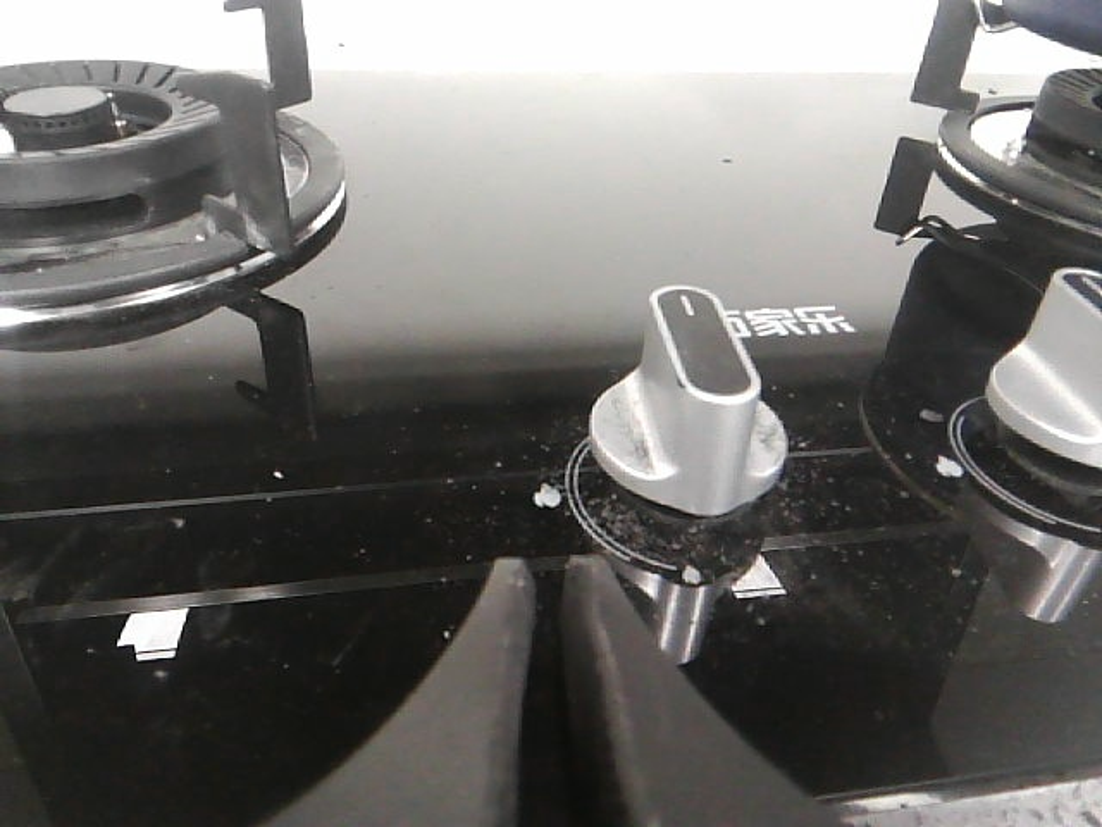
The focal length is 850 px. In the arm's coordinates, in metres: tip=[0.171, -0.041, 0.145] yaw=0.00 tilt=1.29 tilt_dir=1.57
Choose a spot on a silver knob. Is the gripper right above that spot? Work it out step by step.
Silver knob: pixel (689, 422)
Spot straight below the gripper: (538, 788)
Error right in the image ≈ 0.028 m
Error up in the image ≈ 0.056 m
Image right, in the arm's axes = (cos(yaw), sin(yaw)) = (cos(0.00), sin(0.00)) = (1.000, 0.000)
Image up, in the arm's axes = (-sin(yaw), cos(yaw)) = (0.000, 1.000)
Move = error right × image right + error up × image up = 0.028 × (1.000, 0.000) + 0.056 × (0.000, 1.000) = (0.028, 0.056) m
New position = tip + move = (0.171, -0.041) + (0.028, 0.056) = (0.199, 0.015) m
Length of the move = √(0.028² + 0.056²) = 0.063 m
Lined up (within 0.02 m)? 0.063 ≥ 0.02, so no
